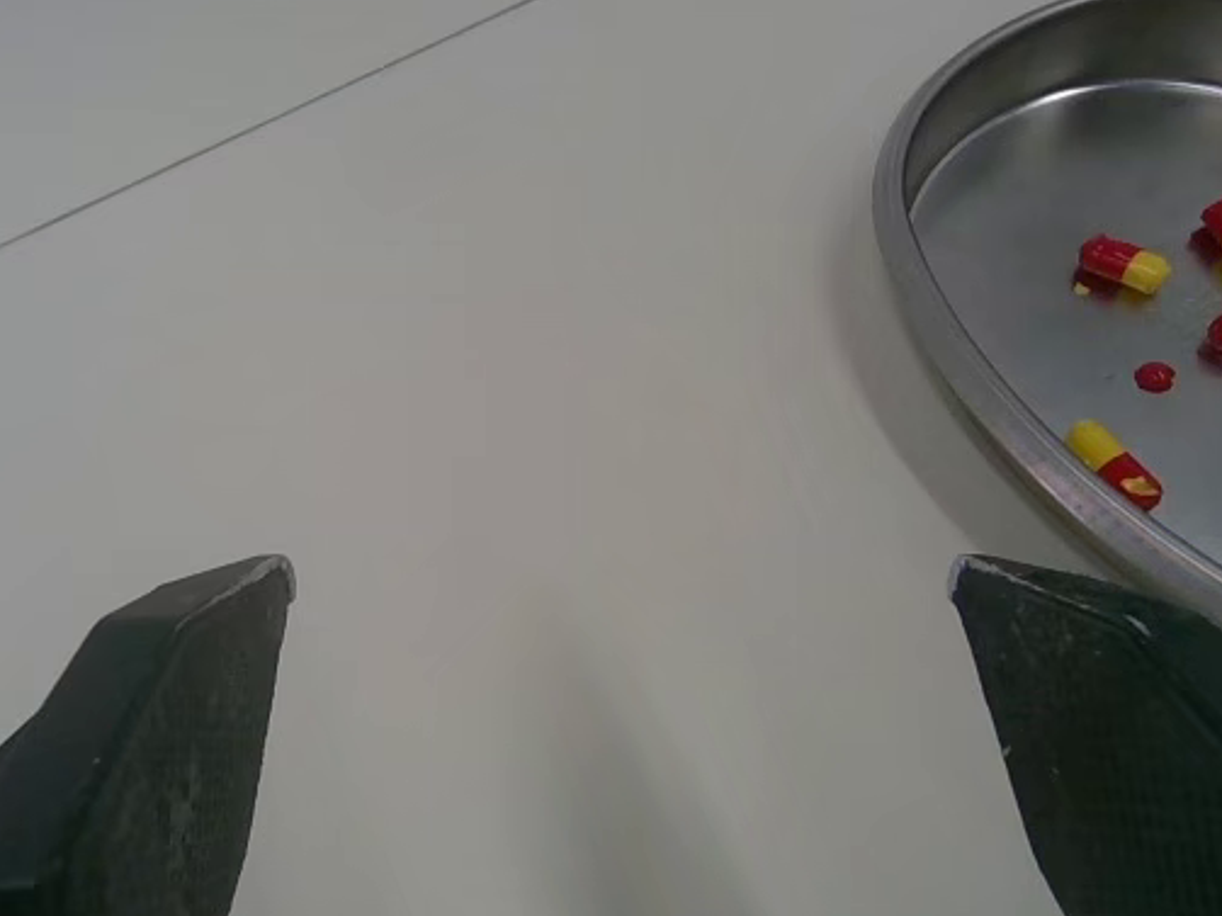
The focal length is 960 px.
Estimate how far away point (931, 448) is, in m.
0.19
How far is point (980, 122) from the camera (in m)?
0.23
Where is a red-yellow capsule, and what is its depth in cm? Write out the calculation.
Pixel: (1099, 448)
Opposite edges: (1074, 424), (1155, 505)
Size in pixels = √((1155 − 1074)² + (505 − 424)²) = 115 px
Physical size ≈ 2.0 cm
Depth = focal length × physical size ÷ size in pixels = 960 × 2.0 ÷ 115 = 16.7 cm
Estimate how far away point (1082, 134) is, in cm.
22.1
